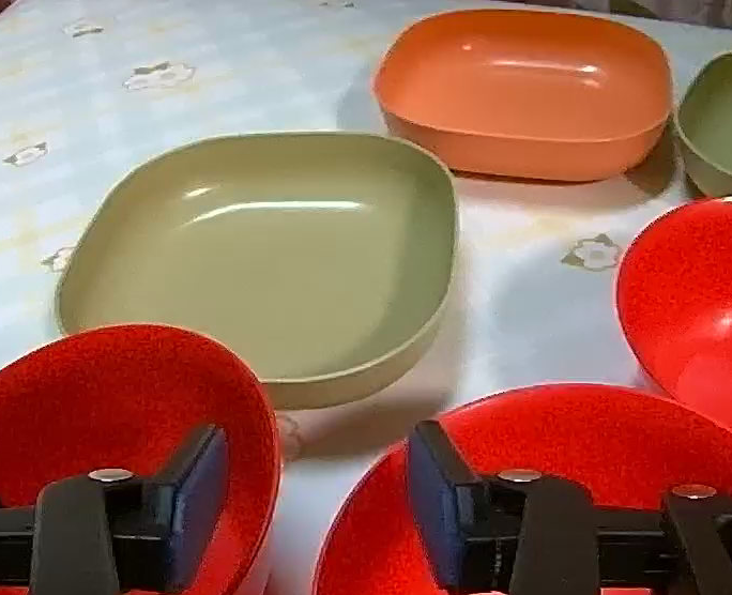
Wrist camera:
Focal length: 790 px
camera to the spot at (223, 390) distance pls
[1] 11 centimetres
[2] 19 centimetres
[3] 4 centimetres
[4] 7 centimetres
-> [2]
What's the depth of the spot at (592, 200) in this frame?
[1] 21 centimetres
[2] 8 centimetres
[3] 13 centimetres
[4] 35 centimetres
-> [4]
Is the spot at (527, 102) in front of the spot at (44, 335), as seen from the camera?
[1] No
[2] Yes
-> [1]
closest to cam between the spot at (70, 274) and the spot at (9, 475)?
[1] the spot at (9, 475)
[2] the spot at (70, 274)
-> [1]
What depth would a depth sensor at the camera report for the spot at (628, 536)?
[1] 9 centimetres
[2] 14 centimetres
-> [1]
Please determine how far apart the spot at (9, 475) and the spot at (628, 536) are.
[1] 16 centimetres
[2] 33 centimetres
[3] 8 centimetres
-> [1]
